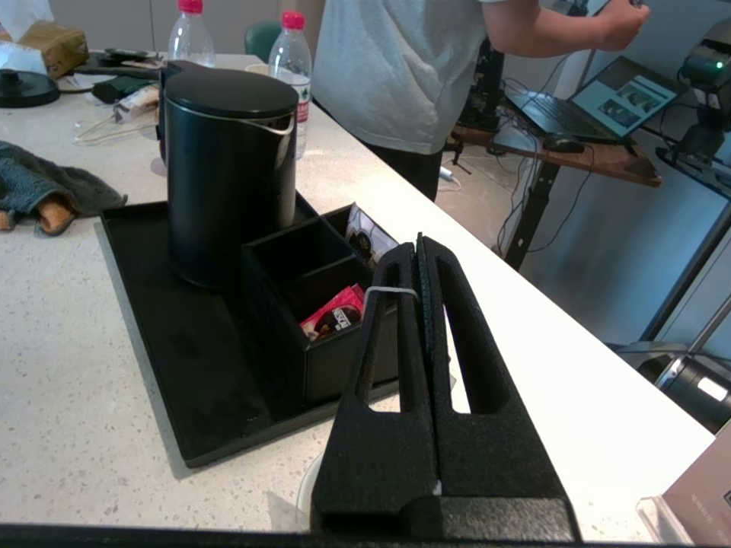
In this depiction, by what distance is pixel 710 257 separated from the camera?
1302mm

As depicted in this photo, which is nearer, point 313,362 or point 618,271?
point 313,362

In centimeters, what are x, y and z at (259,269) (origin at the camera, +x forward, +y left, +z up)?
(43.8, 9.4, 0.4)

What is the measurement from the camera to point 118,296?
0.486m

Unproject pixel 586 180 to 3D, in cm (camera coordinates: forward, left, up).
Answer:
(157.1, -71.8, 30.5)

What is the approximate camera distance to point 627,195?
1.463 metres

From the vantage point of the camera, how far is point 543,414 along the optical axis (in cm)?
43.7

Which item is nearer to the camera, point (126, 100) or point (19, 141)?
point (19, 141)

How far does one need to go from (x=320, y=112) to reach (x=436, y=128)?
238 millimetres

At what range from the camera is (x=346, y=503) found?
66mm

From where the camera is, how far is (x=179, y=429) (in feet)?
1.193

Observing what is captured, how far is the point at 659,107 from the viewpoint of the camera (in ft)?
3.839

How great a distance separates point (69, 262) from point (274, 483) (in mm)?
335

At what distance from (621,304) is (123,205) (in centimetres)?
145.3

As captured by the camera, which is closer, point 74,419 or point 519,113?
point 74,419

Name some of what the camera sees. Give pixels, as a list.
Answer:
- white string (385, 290)

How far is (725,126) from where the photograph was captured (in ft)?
3.430

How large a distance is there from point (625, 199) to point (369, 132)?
0.905m
